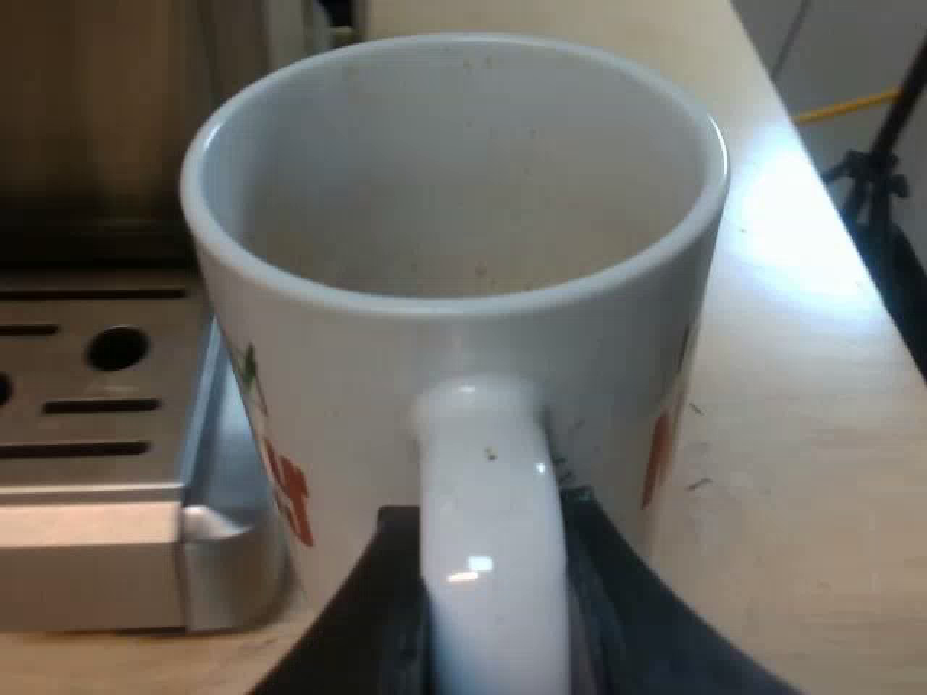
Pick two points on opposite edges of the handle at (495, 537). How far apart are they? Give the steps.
Physical span: about 1.5 cm
Endpoints: (420, 541), (563, 534)
Apparent span = sqrt((563 - 420)^2 + (541 - 534)^2) = 143 px
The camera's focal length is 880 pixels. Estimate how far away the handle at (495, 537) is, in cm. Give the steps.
Distance = focal length * physical span / apparent span = 880 * 1.5 / 143 = 9.2 cm
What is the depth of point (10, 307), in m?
0.300
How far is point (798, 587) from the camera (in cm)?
31.1
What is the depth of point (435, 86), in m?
0.162
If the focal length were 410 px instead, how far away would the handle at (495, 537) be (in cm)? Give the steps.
Distance = focal length * physical span / apparent span = 410 * 1.5 / 143 = 4.3 cm
